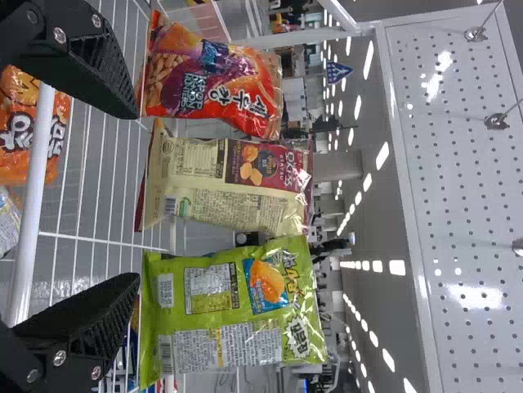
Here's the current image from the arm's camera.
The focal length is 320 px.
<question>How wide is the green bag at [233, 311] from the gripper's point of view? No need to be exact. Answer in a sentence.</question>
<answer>I'd say 139 millimetres.</answer>
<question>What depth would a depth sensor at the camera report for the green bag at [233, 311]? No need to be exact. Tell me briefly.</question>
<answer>Maybe 391 millimetres.</answer>
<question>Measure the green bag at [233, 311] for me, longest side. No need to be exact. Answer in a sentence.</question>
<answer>It's about 224 millimetres long.</answer>
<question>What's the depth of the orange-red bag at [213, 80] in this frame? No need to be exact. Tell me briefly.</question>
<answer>451 millimetres from the camera.</answer>
